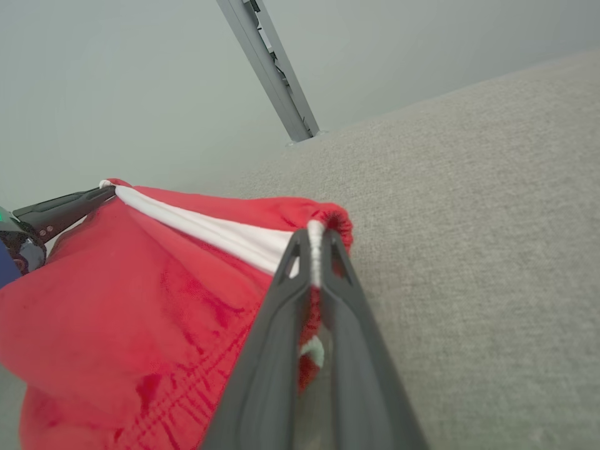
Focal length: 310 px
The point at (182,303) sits 17 cm from the camera.
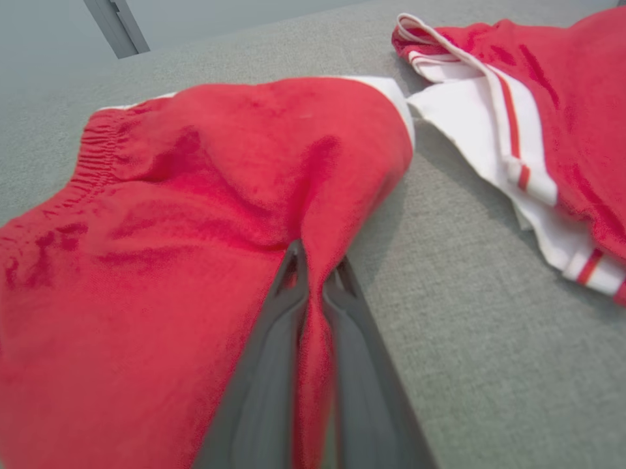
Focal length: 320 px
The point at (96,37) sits 56 cm from the camera.
